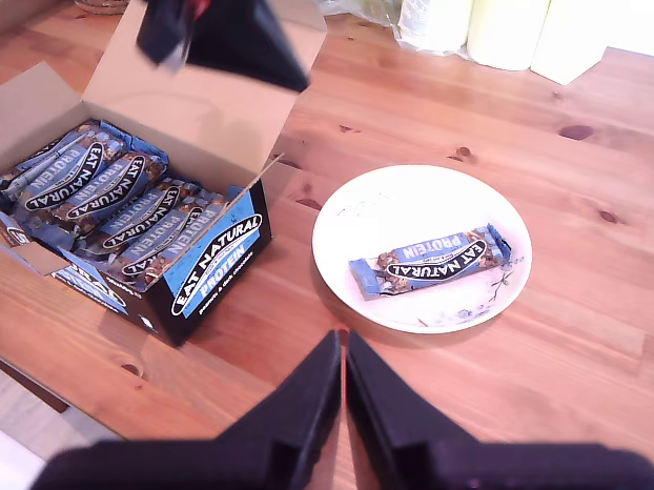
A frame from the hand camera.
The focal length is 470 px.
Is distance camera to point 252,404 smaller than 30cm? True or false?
false
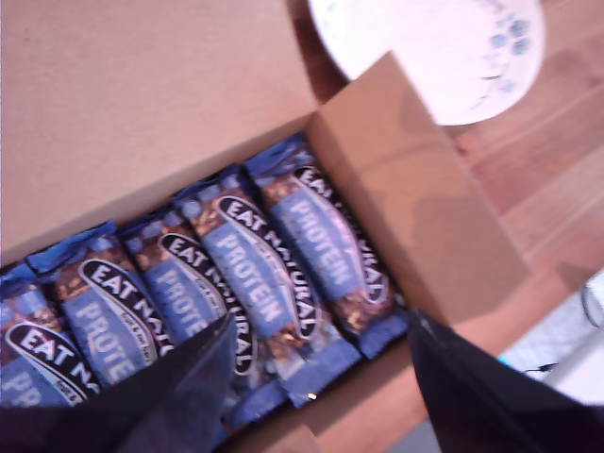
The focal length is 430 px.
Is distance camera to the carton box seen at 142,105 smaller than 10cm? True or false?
false
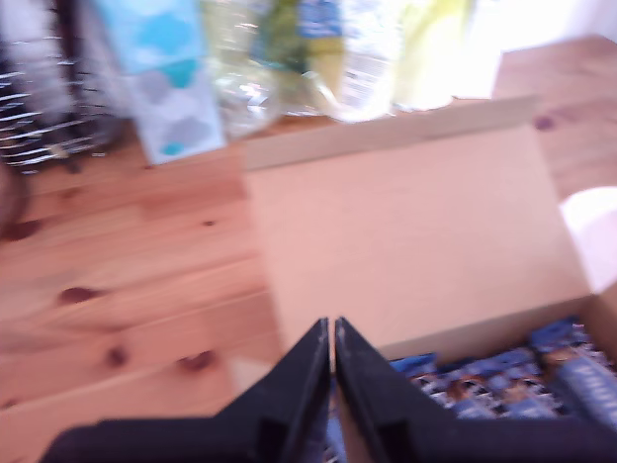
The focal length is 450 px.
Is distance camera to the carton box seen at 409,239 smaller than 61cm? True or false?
true
